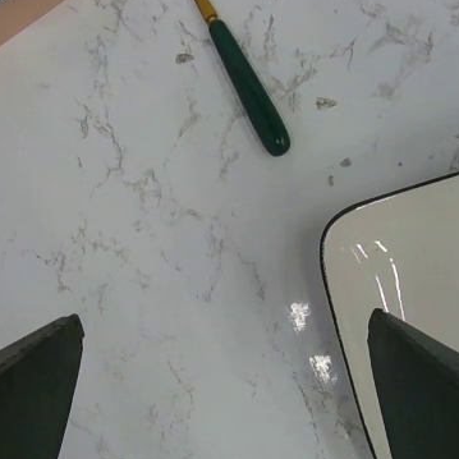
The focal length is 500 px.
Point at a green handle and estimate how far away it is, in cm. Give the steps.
Pixel: (262, 113)
Endpoints: (215, 19), (283, 154)
Span in pixels = sqrt((283 - 215)^2 + (154 - 19)^2) = 151 px
Physical span: about 8.3 cm
Distance from the camera = focal length * physical span / span in pixels = 500 * 8.3 / 151 = 27.5 cm
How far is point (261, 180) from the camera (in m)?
0.28
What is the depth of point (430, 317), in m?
0.25
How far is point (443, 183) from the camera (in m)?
0.22
